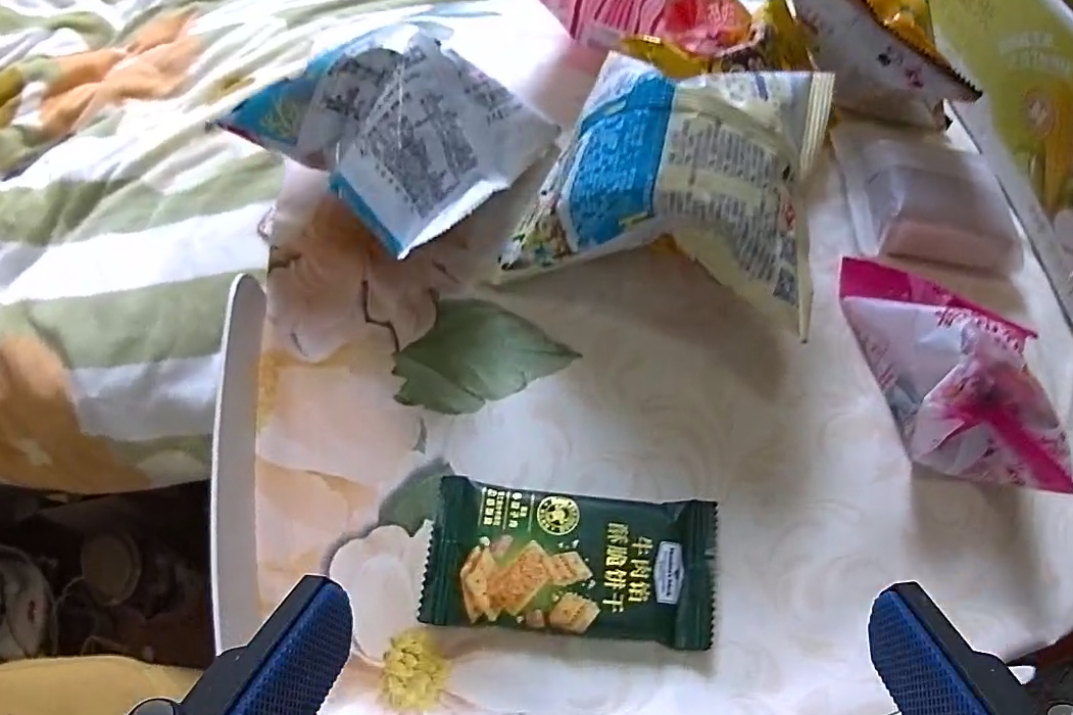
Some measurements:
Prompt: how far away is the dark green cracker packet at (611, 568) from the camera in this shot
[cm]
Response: Depth: 20.3 cm.

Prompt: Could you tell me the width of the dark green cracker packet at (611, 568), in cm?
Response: Just about 4.7 cm.

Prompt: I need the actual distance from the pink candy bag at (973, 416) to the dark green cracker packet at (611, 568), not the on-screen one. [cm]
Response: It's about 14.7 cm.

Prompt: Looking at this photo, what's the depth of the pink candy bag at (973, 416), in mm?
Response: It's about 212 mm away.

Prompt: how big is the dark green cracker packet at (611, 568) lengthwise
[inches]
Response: Probably 3.8 in.

